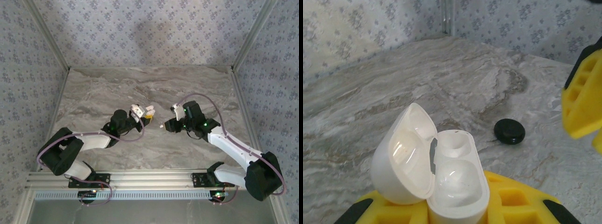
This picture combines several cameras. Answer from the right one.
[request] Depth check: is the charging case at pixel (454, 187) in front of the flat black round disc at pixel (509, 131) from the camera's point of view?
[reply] Yep.
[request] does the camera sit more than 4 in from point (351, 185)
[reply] Yep.
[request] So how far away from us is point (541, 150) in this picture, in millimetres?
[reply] 284 mm.
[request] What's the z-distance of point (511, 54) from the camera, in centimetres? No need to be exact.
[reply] 56 cm.
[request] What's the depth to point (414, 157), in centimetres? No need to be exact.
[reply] 7 cm.
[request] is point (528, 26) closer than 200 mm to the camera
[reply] Nope.
